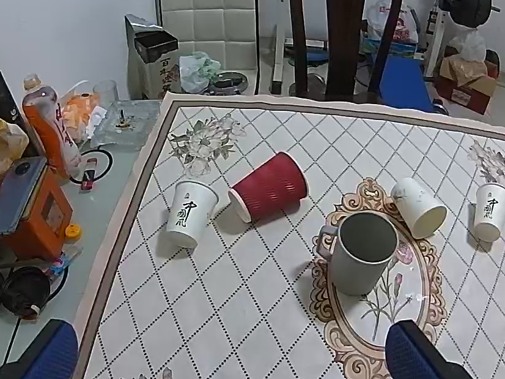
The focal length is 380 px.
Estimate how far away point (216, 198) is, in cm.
61.0
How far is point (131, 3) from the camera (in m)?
1.152
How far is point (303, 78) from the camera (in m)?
1.393
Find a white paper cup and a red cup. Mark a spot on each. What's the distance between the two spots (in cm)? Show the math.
White paper cup: at (417, 204), depth ≈ 55.0 cm
Red cup: at (275, 185), depth ≈ 58.4 cm
Gap in the image plane ≈ 23.3 cm
Depth gap = 58.4 - 55.0 = 3.4 cm
Straight-line distance = √(gap in the image plane² + depth gap²) = √(23.3² + 3.4²) = 23.5 cm
